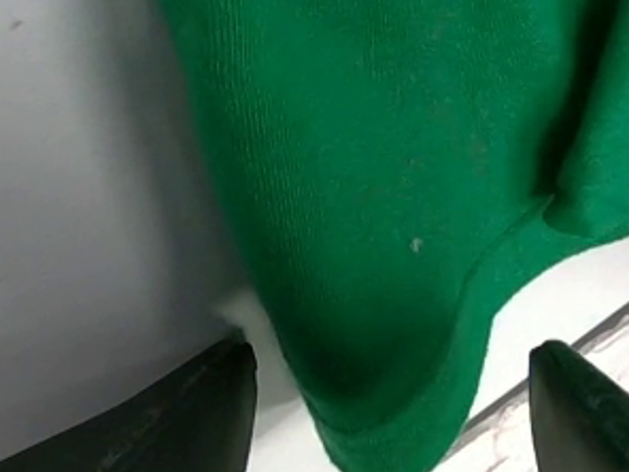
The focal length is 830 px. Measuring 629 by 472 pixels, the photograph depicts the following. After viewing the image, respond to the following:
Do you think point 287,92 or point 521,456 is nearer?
point 287,92

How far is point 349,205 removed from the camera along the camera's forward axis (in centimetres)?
12.2

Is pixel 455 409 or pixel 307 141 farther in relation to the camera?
pixel 455 409

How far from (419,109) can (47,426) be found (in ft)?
0.250

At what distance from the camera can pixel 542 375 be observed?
0.124 metres

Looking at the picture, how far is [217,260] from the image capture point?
0.137 meters

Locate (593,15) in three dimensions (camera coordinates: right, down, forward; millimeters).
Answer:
(48, -38, 140)

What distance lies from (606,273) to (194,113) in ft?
0.498

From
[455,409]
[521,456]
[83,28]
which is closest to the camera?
[83,28]

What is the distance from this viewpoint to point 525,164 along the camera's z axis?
15.2 centimetres

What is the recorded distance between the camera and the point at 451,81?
0.127 metres

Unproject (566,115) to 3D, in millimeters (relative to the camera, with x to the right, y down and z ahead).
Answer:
(47, -22, 151)

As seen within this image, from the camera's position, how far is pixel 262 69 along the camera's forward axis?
0.106 meters

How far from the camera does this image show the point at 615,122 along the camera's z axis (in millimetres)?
145

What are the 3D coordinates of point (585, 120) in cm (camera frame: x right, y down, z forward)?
(5.0, -2.1, 14.8)

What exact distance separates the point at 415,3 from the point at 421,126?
1.9cm

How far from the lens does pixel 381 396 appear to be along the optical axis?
0.469 feet

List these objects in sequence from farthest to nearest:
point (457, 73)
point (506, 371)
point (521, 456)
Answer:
point (521, 456)
point (506, 371)
point (457, 73)

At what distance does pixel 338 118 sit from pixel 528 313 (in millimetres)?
114

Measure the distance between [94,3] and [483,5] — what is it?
0.057 metres

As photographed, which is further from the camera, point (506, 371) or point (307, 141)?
point (506, 371)

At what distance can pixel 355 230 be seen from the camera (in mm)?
125

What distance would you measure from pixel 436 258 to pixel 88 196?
0.185 feet
